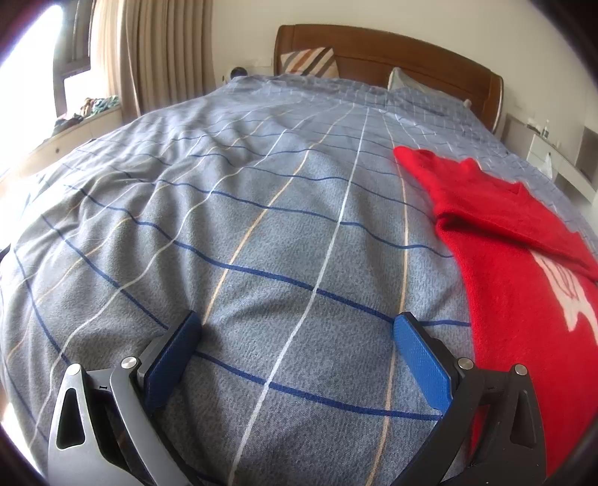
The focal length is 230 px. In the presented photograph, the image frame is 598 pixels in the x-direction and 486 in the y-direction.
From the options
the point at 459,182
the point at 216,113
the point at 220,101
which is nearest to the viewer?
the point at 459,182

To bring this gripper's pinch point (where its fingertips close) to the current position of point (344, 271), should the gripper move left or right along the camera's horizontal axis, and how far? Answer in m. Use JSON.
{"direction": "right", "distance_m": 0.025}

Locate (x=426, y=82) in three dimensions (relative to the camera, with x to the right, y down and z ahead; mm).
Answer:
(917, -1171, 1110)

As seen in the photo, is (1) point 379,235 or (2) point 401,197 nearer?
(1) point 379,235

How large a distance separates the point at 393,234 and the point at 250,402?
122mm

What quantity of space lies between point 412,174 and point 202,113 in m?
0.432

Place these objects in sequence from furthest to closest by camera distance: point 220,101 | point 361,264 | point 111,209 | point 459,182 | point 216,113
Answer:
1. point 220,101
2. point 216,113
3. point 459,182
4. point 111,209
5. point 361,264

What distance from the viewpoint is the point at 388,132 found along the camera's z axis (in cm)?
37.2

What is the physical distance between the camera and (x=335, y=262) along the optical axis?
11.9cm

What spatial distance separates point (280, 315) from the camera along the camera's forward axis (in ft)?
0.307

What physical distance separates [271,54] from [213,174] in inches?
77.35

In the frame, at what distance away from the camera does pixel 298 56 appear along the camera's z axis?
4.018 feet

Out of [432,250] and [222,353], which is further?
[432,250]

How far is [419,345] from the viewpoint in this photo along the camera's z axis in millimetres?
71

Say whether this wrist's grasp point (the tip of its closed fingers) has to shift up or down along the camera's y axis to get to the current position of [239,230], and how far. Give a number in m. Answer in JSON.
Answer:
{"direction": "up", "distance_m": 0.046}

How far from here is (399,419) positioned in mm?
59

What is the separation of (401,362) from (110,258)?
0.162 metres

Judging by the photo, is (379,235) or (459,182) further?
(459,182)

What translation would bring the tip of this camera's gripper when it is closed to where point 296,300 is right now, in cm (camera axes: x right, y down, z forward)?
(0.0, -1.2, -3.0)

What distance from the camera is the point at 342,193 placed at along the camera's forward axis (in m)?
0.172

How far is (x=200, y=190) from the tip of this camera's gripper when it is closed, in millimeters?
115

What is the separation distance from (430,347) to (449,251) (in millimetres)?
87

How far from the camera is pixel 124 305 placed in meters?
0.084

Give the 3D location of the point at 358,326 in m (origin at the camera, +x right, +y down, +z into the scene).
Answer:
(0.026, 0.033, 0.091)

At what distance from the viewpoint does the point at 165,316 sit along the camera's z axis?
0.087 metres

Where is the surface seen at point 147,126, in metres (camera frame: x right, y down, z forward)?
(-0.311, -0.254, 0.359)

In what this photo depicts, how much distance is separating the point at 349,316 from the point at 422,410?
2.06 inches
